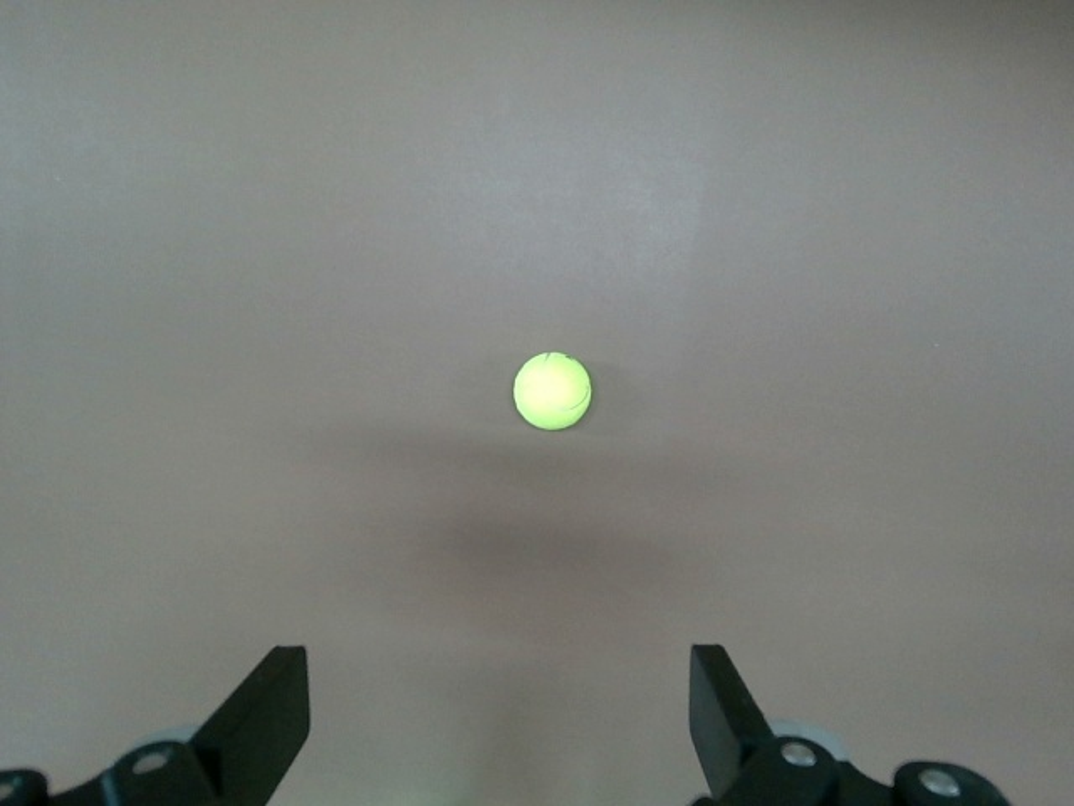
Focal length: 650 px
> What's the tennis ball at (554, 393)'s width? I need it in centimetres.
6.4 centimetres
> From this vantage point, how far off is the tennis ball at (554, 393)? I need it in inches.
21.3 inches
